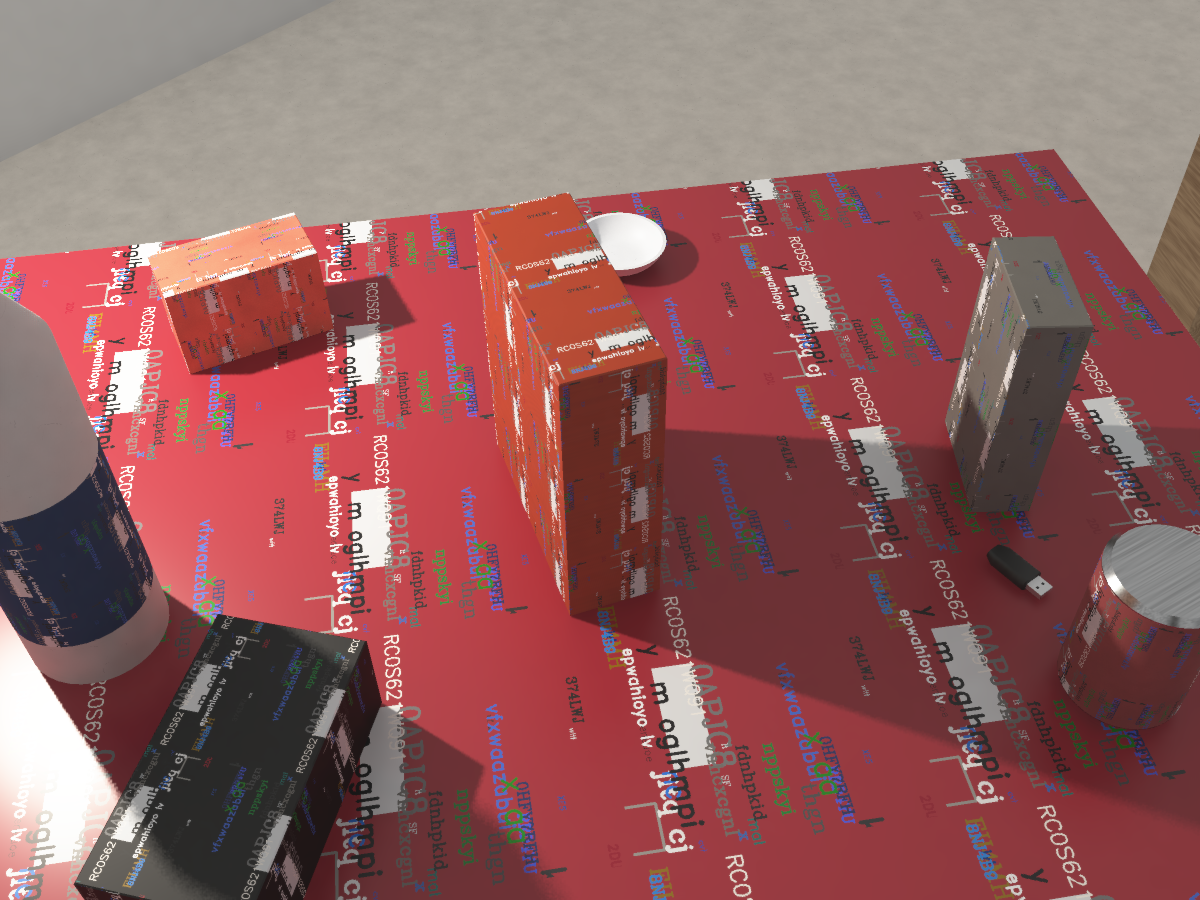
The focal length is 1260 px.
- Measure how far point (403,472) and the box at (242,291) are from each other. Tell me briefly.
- Estimated: 193 mm.
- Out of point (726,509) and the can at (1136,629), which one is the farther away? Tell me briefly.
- Point (726,509) is further.
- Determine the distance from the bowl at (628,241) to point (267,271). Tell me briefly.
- It's about 309 mm.
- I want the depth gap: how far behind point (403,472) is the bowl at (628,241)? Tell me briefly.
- Around 178 mm, I think.
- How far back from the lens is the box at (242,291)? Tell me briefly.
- Roughly 956 mm from the viewpoint.
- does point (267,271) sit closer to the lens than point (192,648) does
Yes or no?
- No.
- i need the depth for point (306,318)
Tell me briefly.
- About 1000 mm from the camera.
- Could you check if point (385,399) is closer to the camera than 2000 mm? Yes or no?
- Yes.
